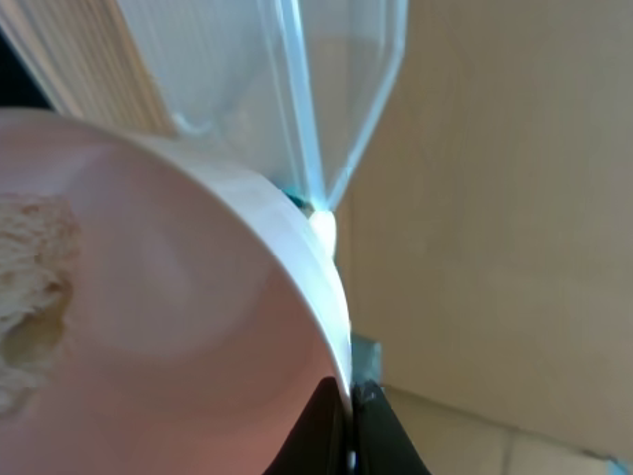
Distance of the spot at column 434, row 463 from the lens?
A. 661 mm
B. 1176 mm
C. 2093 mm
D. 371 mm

B

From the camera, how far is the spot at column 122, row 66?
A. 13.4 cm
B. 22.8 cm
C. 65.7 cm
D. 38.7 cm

B

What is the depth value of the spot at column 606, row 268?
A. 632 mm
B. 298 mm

A

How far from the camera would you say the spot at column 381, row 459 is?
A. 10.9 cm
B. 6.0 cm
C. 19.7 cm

B

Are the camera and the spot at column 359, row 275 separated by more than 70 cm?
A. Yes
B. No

A

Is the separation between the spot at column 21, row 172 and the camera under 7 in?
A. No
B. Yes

B

